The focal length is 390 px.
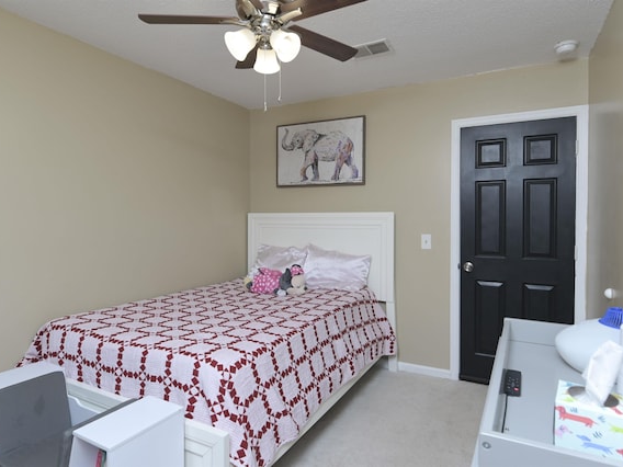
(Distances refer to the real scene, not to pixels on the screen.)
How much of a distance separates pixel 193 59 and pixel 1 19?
3.47ft

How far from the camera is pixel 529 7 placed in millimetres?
2058

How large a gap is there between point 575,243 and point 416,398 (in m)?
1.58

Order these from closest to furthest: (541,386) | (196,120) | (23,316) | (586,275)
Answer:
(541,386)
(23,316)
(586,275)
(196,120)

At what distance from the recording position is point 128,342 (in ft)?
6.16

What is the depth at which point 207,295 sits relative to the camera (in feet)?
9.93

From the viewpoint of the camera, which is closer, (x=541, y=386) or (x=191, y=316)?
(x=541, y=386)

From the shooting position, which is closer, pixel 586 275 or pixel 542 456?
pixel 542 456

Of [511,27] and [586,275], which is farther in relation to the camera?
[586,275]

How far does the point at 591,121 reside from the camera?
101 inches

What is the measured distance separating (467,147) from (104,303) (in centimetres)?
291

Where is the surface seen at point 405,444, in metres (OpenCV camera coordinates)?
(0.54, 1.22, 2.24)

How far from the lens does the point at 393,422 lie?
2.49 metres

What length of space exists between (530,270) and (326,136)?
203 centimetres

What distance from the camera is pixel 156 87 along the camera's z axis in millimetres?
3011

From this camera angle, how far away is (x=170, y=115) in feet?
10.3

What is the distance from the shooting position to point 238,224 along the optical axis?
390 centimetres

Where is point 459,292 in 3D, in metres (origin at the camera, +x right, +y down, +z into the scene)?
(1.18, 0.47, 3.11)

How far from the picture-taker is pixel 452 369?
3.14 metres

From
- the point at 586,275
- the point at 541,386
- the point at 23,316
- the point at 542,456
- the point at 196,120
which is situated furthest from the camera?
the point at 196,120

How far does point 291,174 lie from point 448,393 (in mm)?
2326

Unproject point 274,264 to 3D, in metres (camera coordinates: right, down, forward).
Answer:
(-0.33, 0.28, 3.51)

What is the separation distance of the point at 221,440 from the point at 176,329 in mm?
713
